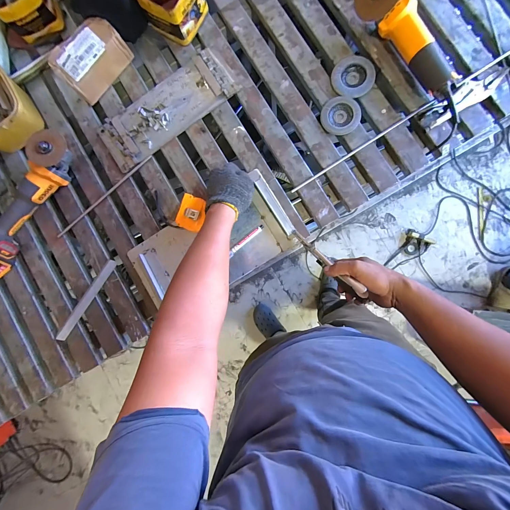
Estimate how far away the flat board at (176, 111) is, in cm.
61.4
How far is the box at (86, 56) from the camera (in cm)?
60.8
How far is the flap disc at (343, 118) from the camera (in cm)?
57.3
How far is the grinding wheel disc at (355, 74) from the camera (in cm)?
57.2
